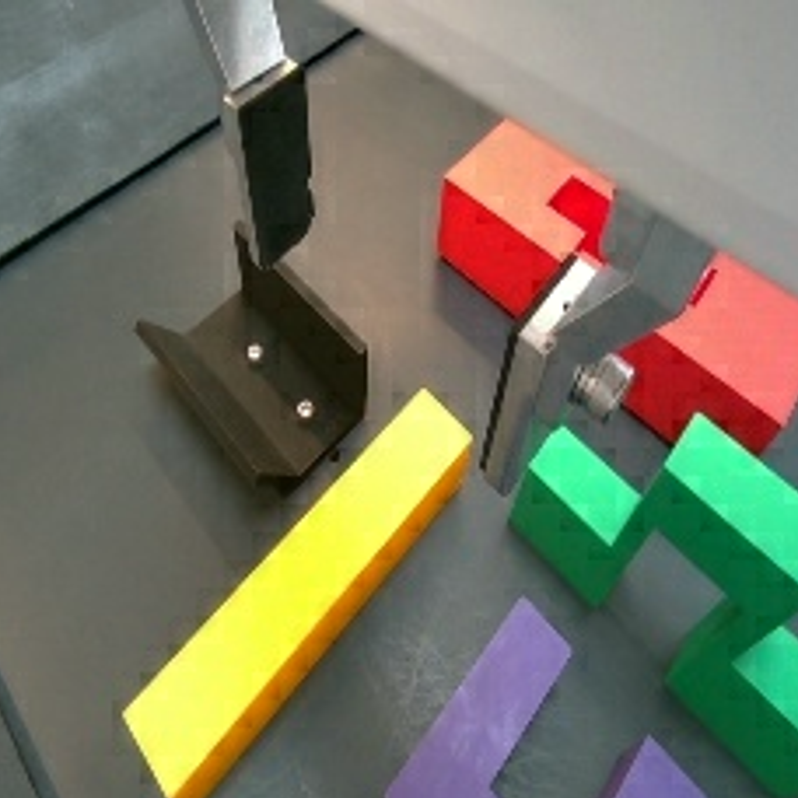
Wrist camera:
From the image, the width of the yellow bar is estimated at 5.0 centimeters.
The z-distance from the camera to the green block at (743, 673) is 24.0 centimeters.
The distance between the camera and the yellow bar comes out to 23.8 centimeters.
